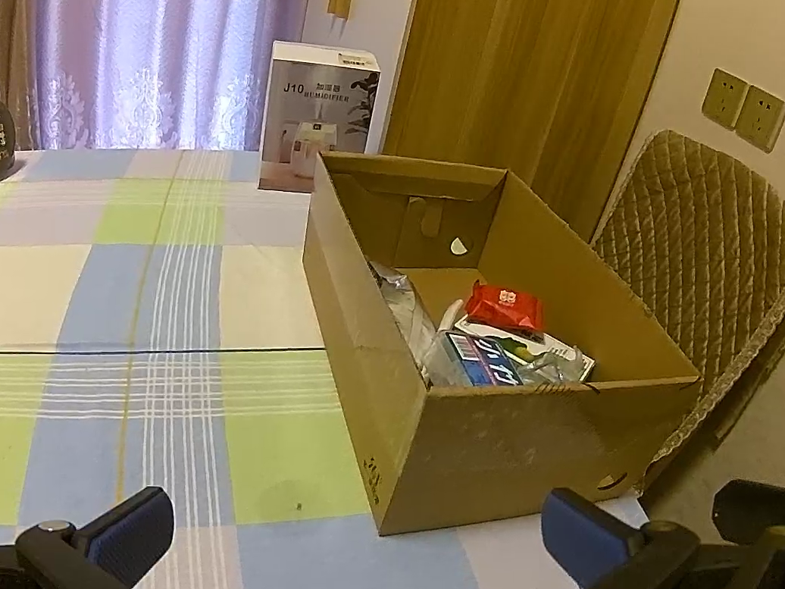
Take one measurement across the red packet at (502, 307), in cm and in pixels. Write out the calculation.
Real span ≈ 6.6 cm
Edges: (467, 299), (542, 318)
Apparent span = √((542 − 467)² + (318 − 299)²) = 77 px
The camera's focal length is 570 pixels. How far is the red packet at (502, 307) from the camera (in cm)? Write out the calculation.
Distance = focal length × real span ÷ apparent span = 570 × 6.6 ÷ 77 = 48.9 cm
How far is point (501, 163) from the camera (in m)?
0.93
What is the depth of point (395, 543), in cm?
35.6
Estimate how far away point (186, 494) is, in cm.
35.5
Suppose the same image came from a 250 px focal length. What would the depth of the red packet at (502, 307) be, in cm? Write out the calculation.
Distance = focal length × real span ÷ apparent span = 250 × 6.6 ÷ 77 = 21.4 cm
